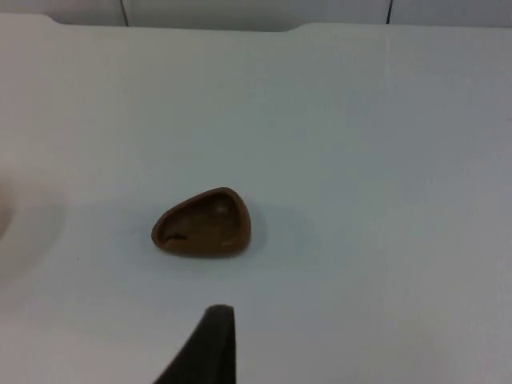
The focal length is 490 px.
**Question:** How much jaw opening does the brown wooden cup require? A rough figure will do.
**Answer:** 6 cm

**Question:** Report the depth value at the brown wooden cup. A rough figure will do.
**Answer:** 47 cm

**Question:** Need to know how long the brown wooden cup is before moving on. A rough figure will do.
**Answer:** 9 cm

